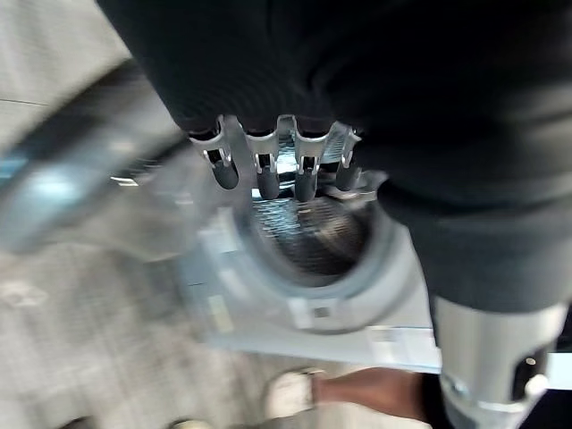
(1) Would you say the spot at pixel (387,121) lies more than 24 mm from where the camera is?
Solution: yes
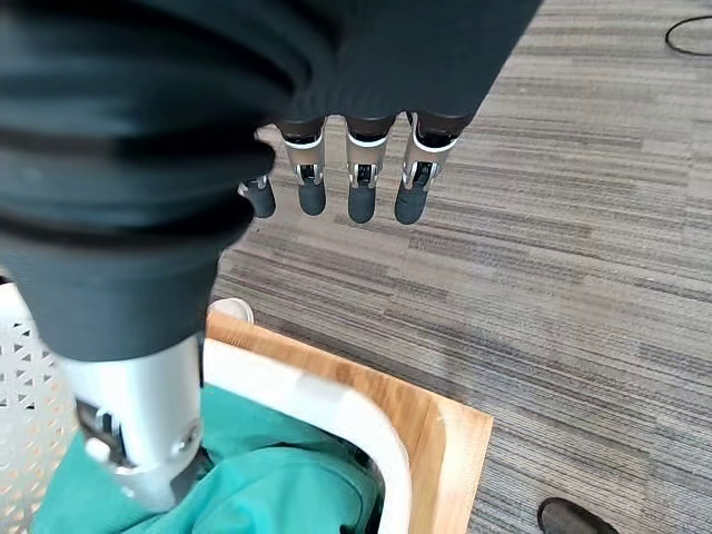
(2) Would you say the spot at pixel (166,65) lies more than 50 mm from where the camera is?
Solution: no
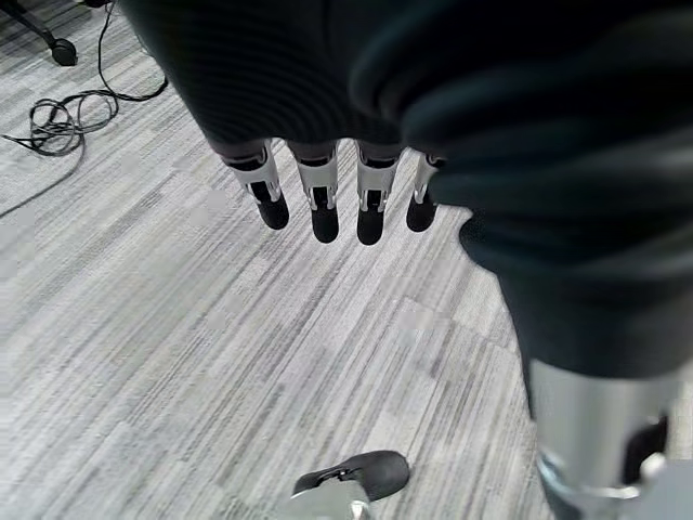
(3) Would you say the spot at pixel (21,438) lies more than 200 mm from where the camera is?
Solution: yes
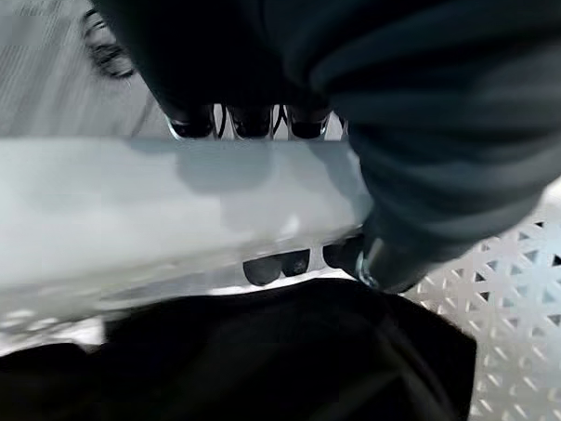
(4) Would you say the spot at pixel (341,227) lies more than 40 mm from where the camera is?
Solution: yes
